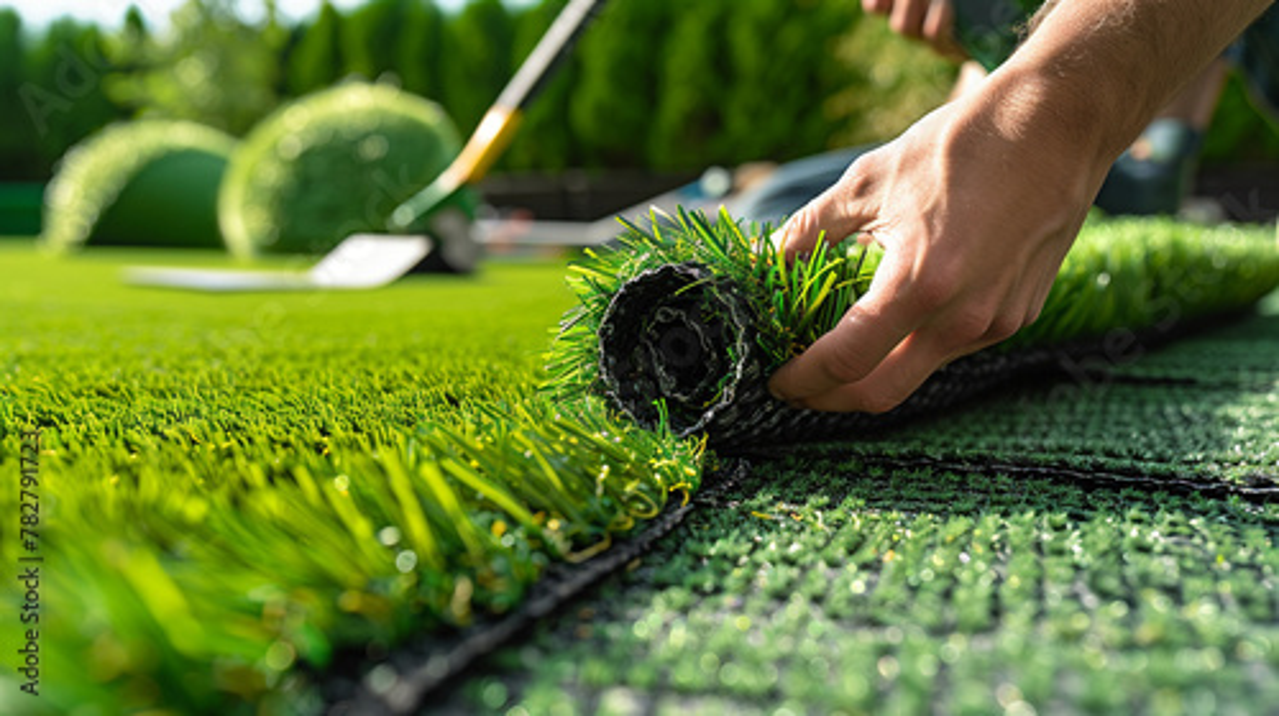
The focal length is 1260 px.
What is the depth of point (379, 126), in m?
2.505
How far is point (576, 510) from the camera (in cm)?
38.2
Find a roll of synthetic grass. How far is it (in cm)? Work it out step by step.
Pixel: (333, 170)
Edges: (218, 216), (448, 118)
Span in the image = √((448 − 218)² + (216 − 118)²) = 250 px
Actual span ≈ 50.0 cm
Distance = focal length × actual span ÷ span in the image = 1260 × 50.0 ÷ 250 = 252.0 cm
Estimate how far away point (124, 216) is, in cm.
334.1
